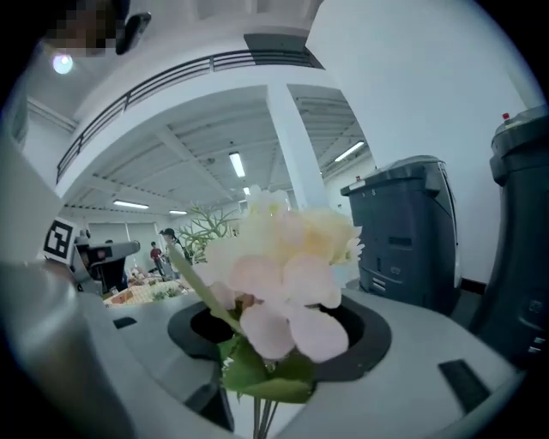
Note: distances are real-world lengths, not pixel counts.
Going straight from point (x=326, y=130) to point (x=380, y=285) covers 3217 millimeters.
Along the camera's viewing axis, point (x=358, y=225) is 764 millimeters out.
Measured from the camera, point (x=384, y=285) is 570 millimeters away.
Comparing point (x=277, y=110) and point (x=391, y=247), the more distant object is point (x=277, y=110).
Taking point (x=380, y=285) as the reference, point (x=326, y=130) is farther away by 1975 millimeters.
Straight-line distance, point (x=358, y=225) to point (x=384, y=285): 400 millimeters.
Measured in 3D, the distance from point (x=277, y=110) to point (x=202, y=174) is 2620 millimeters.
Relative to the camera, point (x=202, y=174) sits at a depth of 2889 millimeters.
